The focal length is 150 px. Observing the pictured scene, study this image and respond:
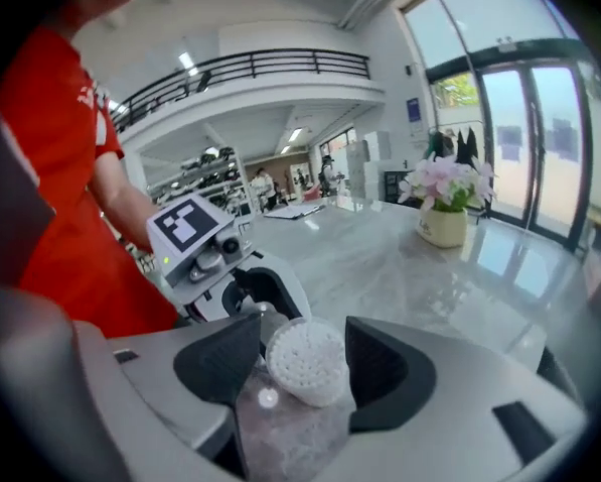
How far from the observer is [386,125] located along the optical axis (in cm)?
251.7

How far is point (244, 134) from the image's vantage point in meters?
3.521

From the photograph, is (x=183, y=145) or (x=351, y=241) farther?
(x=183, y=145)

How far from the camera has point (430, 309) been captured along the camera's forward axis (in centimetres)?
15.6

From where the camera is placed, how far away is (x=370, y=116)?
9.146 ft

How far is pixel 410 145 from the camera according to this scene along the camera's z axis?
2.195 meters

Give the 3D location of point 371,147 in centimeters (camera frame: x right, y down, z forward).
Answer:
(161.7, -212.4, 290.6)

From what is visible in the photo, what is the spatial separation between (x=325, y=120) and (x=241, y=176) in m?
3.385

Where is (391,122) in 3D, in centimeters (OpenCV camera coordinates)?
(187.8, -247.5, 236.0)

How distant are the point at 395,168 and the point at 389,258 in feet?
11.899

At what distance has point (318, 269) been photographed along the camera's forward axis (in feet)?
1.009

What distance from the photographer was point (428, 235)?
0.279 metres

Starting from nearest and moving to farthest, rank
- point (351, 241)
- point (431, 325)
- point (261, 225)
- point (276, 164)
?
point (431, 325), point (351, 241), point (261, 225), point (276, 164)

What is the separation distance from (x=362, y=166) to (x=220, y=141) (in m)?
3.660

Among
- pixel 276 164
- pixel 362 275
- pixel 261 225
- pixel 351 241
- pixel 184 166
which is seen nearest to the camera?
pixel 362 275

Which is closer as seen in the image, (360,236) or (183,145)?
(360,236)

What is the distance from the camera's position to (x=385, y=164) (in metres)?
2.837

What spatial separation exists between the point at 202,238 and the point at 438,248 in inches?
16.24

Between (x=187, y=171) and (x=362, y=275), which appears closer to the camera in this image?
(x=362, y=275)

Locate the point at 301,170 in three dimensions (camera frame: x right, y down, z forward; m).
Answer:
(0.026, -2.654, 5.412)

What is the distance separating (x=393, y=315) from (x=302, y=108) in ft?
13.106

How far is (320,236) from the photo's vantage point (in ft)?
1.498

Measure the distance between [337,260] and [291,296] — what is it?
0.655ft
